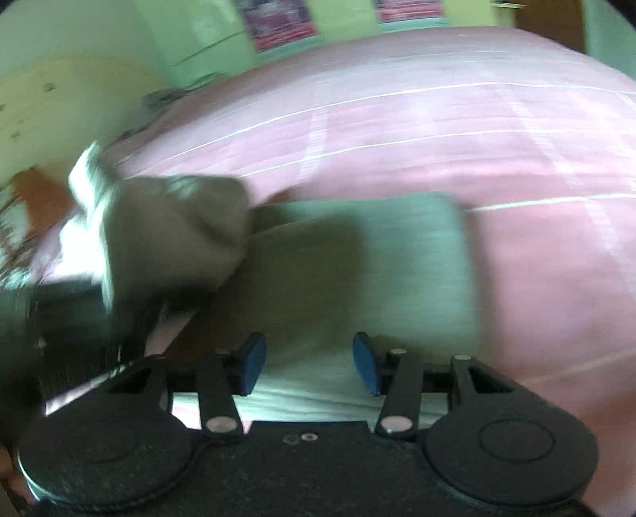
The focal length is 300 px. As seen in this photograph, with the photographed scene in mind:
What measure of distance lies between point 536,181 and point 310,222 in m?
0.234

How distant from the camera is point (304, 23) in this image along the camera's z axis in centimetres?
130.3

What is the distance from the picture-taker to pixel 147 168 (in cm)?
65.6

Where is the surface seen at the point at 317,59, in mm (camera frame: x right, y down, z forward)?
(5, -722, 833)

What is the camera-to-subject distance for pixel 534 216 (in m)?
0.203

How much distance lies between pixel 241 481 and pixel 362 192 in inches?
11.35

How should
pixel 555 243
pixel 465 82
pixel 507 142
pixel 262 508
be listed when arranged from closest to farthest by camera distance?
1. pixel 262 508
2. pixel 555 243
3. pixel 507 142
4. pixel 465 82

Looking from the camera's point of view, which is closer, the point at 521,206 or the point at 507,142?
the point at 521,206

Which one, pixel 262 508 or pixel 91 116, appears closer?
pixel 262 508

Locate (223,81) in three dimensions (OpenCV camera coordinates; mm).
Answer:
(-450, -915, 1184)

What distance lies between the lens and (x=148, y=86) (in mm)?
1251

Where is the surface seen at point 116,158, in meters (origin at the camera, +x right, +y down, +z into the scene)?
(-0.755, -0.416, 0.870)

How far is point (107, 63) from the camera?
37.61 inches

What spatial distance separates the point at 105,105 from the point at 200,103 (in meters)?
0.593

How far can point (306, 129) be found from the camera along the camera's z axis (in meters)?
0.441

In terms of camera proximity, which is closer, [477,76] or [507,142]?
[507,142]

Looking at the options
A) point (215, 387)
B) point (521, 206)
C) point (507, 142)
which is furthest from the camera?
point (507, 142)

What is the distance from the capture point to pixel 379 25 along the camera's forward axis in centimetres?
126.5

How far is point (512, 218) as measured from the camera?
210 mm

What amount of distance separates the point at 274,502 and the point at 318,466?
0.46 inches

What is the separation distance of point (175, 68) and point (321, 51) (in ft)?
4.139

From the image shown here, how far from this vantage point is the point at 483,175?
0.252 meters

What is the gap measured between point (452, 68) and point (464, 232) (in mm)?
489
